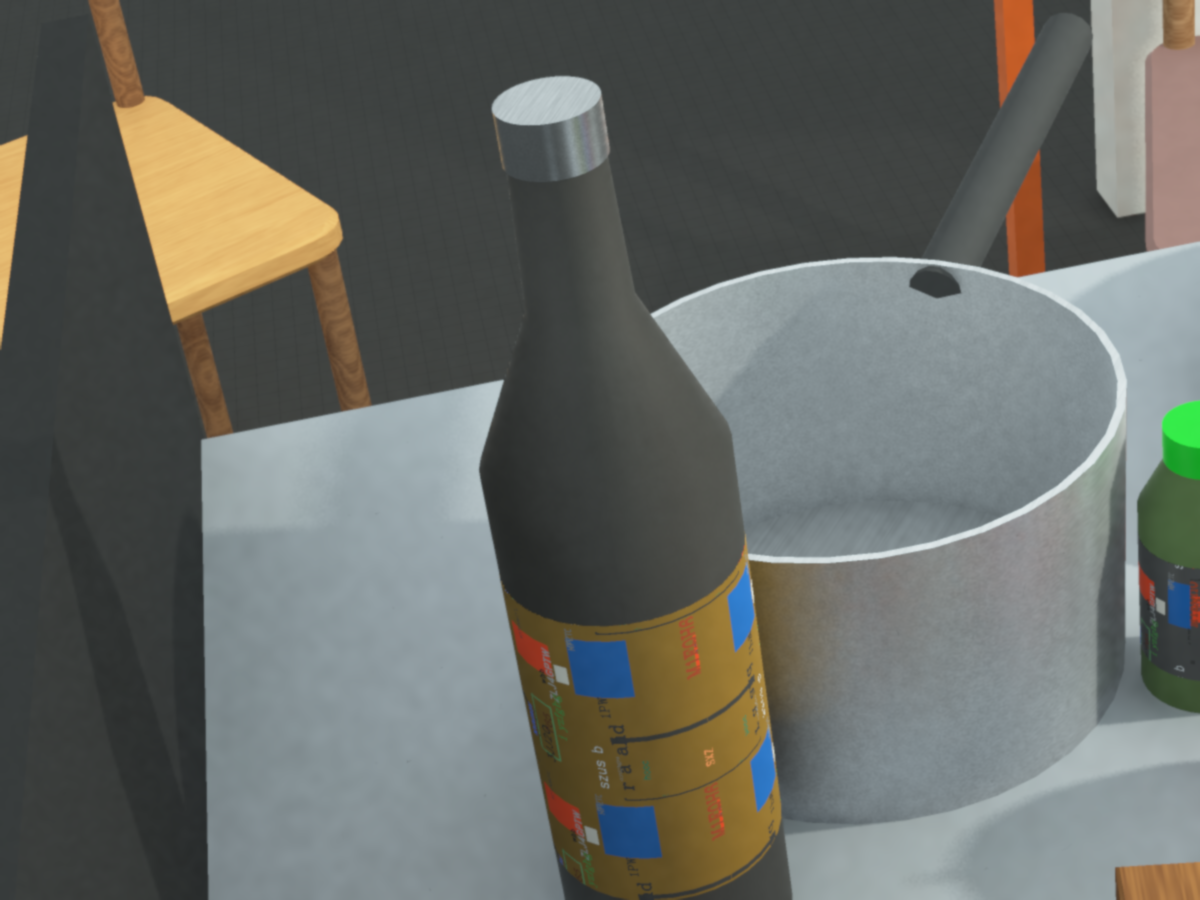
The point at (1088, 298) is how far from the camera?
(A) 48 cm
(B) 73 cm
(C) 112 cm
(D) 170 cm
Answer:
C
How far away does the point at (667, 235) sit from the point where this was shot?
(A) 298 cm
(B) 188 cm
(C) 119 cm
(D) 471 cm
Answer:
A
Which object, the point at (1057, 640) or the pot at (919, 455), has more distance to the camera?
(A) the pot at (919, 455)
(B) the point at (1057, 640)
Answer:
A
What margin of depth does the point at (548, 70) have over the point at (571, 627)?
(A) 273 cm
(B) 558 cm
(C) 134 cm
(D) 65 cm
Answer:
A
Depth of the bottle at (622, 550) from the viewer?
(A) 47 cm
(B) 69 cm
Answer:
B
Give the 3D distance separating the point at (570, 760) and the bottle at (622, 550).
(A) 5 cm
(B) 9 cm
Answer:
B
Estimate the camera's range to the point at (570, 760).
(A) 47 cm
(B) 75 cm
Answer:
B
Compute the norm of the vector from the point at (571, 627) to the pot at (919, 455).
(A) 31 cm
(B) 53 cm
Answer:
A
